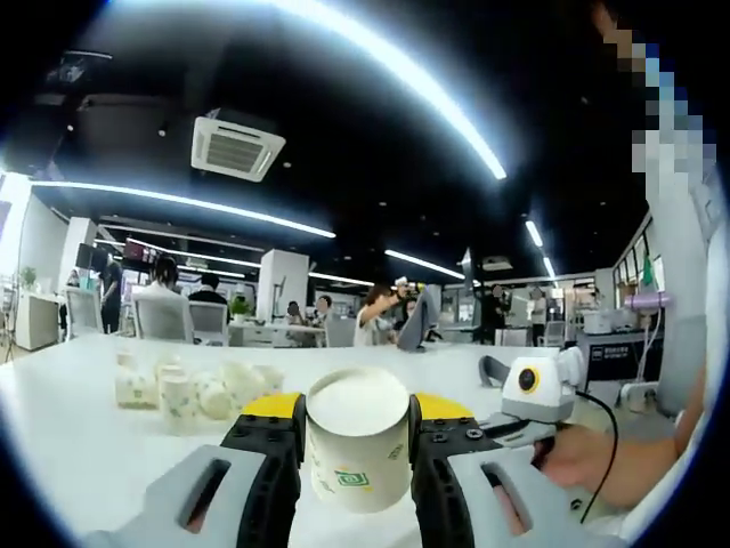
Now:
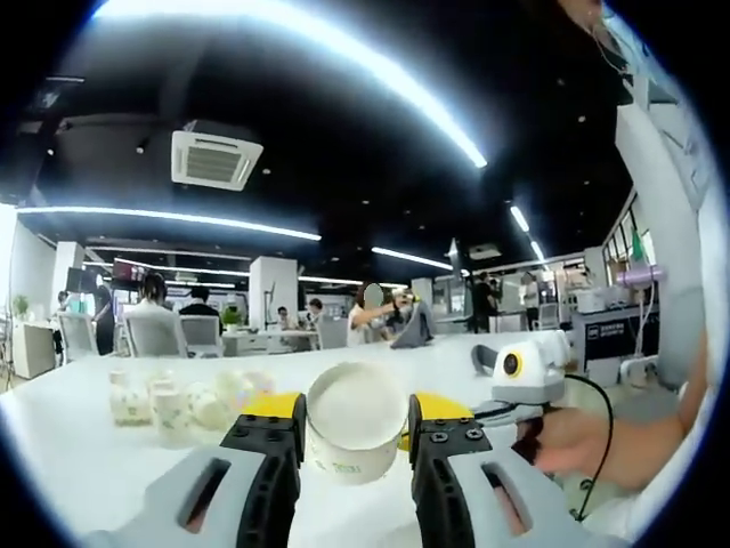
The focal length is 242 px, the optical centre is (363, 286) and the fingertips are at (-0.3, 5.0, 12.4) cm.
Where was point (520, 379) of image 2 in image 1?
[535, 396]
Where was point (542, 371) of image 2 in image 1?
[558, 390]
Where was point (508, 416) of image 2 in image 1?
[522, 435]
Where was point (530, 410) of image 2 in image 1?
[545, 429]
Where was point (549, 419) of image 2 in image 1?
[559, 437]
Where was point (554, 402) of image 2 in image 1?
[564, 419]
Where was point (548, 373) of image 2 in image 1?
[562, 392]
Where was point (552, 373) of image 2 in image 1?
[566, 392]
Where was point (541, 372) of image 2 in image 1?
[557, 391]
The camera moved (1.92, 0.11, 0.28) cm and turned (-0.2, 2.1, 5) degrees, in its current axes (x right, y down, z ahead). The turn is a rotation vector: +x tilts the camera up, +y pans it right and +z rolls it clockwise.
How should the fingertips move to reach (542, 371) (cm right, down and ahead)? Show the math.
Match in image 1: (558, 390)
Lens distortion: too large to triangulate
Depth by eye ≈ 17.3 cm
Right of the camera ≈ 17.1 cm
Down from the camera ≈ 8.1 cm
From the fingertips = (right, down, depth) - fingertips = (17.1, 8.1, 17.3) - (-0.3, 5.0, 12.4) = (17.4, 3.1, 4.9) cm
Is that point where the fingertips would close? no
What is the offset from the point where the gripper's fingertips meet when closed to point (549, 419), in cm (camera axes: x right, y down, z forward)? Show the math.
Match in image 1: (559, 437)
Lens distortion: too large to triangulate
Depth by eye ≈ 15.0 cm
Right of the camera ≈ 17.5 cm
Down from the camera ≈ 12.6 cm
From the fingertips = (right, down, depth) - fingertips = (17.5, 12.6, 15.0) - (-0.3, 5.0, 12.4) = (17.8, 7.6, 2.6) cm
Is that point where the fingertips would close? no
